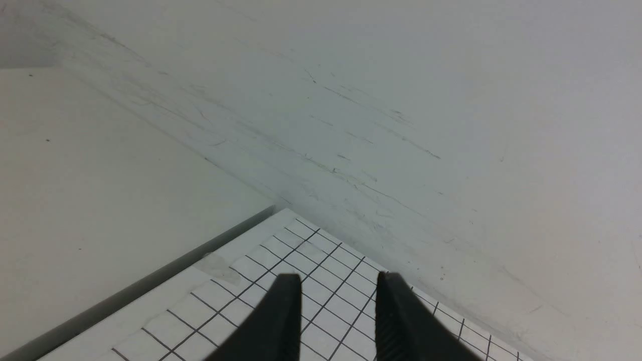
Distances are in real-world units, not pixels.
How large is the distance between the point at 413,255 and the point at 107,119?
0.61m

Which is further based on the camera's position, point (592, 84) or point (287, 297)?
point (592, 84)

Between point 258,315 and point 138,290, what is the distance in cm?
51.9

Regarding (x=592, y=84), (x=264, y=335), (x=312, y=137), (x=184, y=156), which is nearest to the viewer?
(x=264, y=335)

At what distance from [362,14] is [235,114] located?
0.28 meters

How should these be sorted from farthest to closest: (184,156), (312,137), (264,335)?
(184,156)
(312,137)
(264,335)

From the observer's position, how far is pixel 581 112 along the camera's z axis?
0.54 m

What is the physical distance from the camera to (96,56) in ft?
2.87

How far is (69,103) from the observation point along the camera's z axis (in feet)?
2.81

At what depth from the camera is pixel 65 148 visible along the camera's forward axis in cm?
72.9

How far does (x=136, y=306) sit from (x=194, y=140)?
1.294ft

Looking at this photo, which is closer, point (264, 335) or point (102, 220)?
point (264, 335)

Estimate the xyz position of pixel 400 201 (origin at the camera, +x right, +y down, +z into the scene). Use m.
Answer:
(0.117, 0.023, 0.693)

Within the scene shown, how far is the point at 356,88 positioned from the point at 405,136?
99mm

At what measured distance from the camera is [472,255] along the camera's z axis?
0.67 m

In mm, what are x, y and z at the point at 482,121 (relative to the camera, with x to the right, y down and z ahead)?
(207, -85, 593)

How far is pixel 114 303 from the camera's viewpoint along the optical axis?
20.62 inches

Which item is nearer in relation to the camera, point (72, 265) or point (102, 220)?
point (72, 265)

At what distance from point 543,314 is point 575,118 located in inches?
11.33

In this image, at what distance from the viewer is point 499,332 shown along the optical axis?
0.70 metres

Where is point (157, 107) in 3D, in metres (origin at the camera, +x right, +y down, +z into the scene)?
(-0.313, -0.149, 0.853)

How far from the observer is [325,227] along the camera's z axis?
783 millimetres

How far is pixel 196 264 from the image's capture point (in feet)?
2.01
